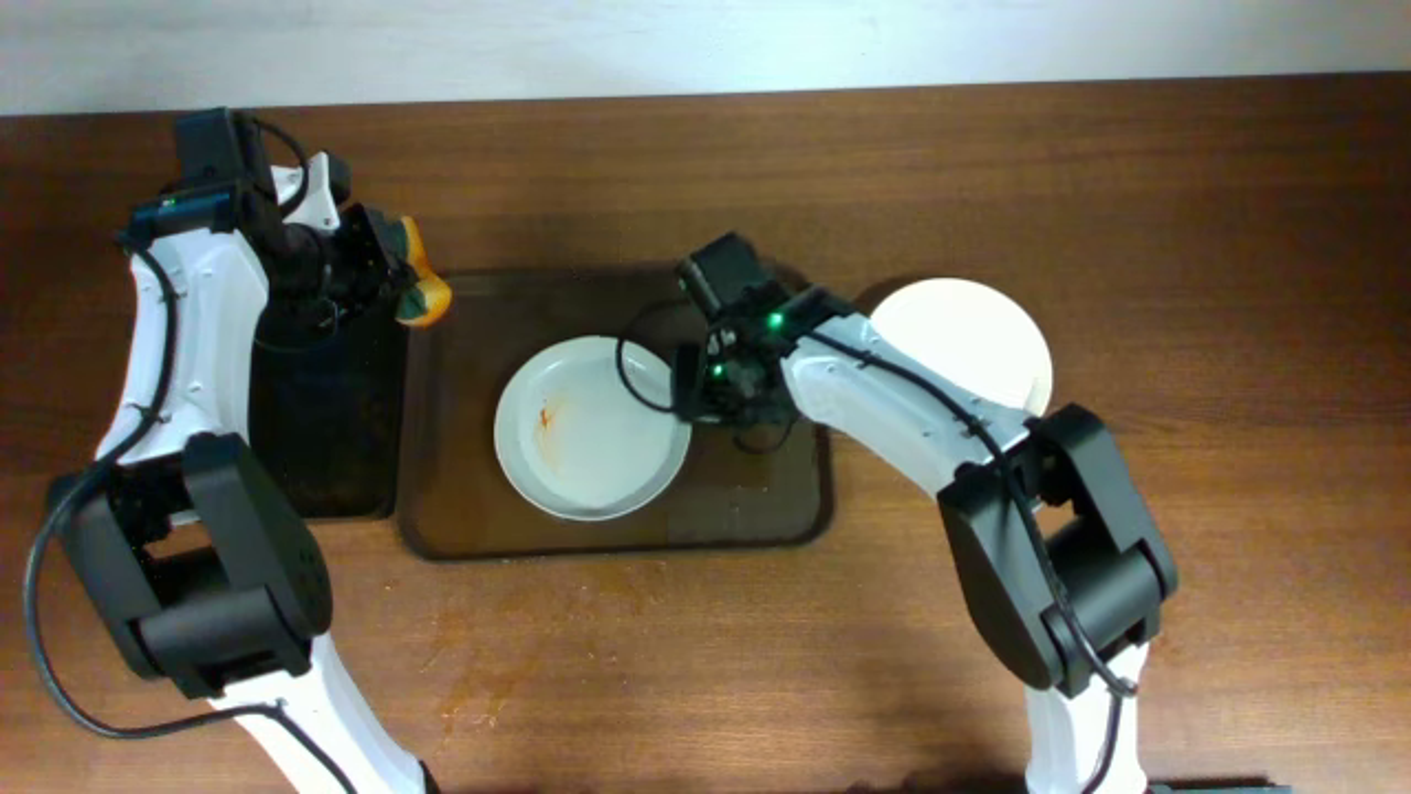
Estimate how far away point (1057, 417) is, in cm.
51.8
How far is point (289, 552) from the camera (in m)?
0.517
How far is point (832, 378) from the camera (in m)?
0.622
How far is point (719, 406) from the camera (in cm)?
84.0
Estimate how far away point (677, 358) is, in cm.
83.7
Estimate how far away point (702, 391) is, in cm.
83.9
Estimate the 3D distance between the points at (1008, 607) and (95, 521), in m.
0.444
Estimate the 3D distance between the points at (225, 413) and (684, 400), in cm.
38.5
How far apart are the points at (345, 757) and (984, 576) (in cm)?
38.8
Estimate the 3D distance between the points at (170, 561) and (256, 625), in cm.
6.0
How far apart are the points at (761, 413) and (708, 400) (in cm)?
4.8
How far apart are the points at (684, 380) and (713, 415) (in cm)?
3.8
